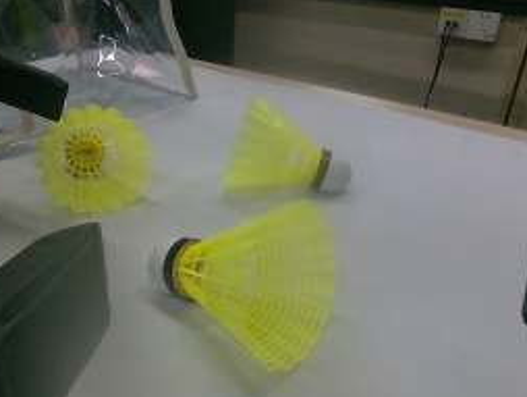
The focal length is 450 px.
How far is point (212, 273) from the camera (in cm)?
17.5
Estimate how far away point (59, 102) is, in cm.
24.3
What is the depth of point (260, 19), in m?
1.722
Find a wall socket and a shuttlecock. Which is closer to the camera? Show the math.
Wall socket: pixel (476, 21), depth ≈ 134.2 cm
Shuttlecock: pixel (274, 275), depth ≈ 19.8 cm
Compare the depths: 19.8 < 134.2
Closer: shuttlecock
